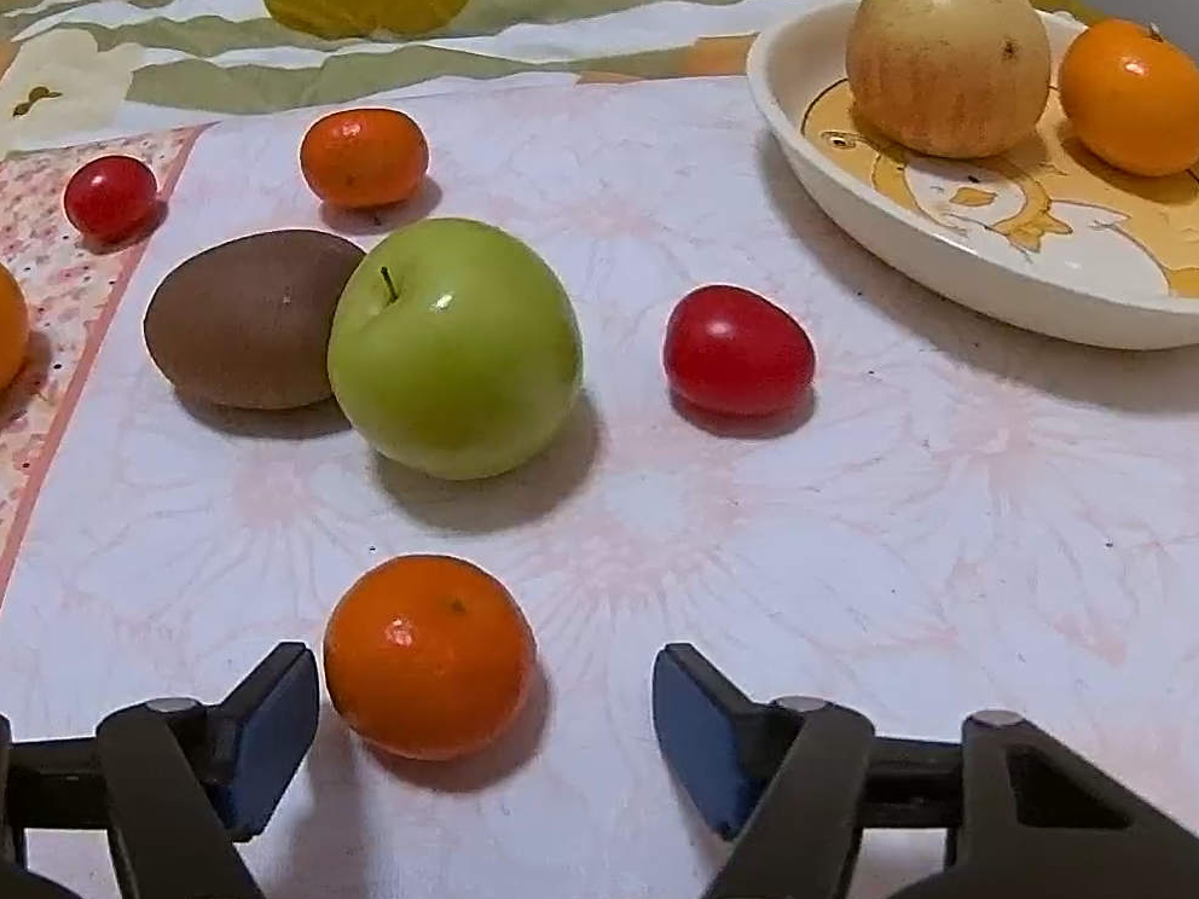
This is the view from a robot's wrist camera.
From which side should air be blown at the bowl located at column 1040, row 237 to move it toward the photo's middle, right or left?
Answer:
right
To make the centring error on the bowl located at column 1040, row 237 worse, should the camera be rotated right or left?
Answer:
left
